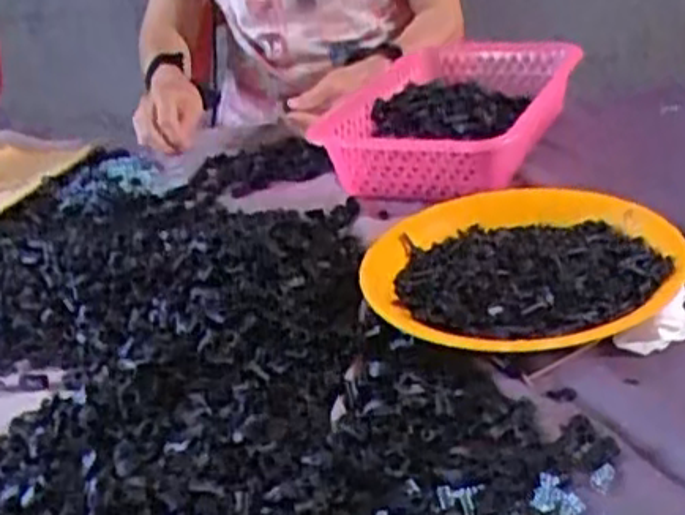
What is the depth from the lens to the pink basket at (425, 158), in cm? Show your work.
Opposite edges: (306, 134), (568, 82)
Actual size across the line of sight ≈ 28.5 cm
Size in pixels = √((568 − 306)² + (134 − 82)²) = 267 px
Focal length ≈ 890 px
Distance from the camera = focal length × actual size / size in pixels = 890 × 28.5 / 267 = 95.0 cm
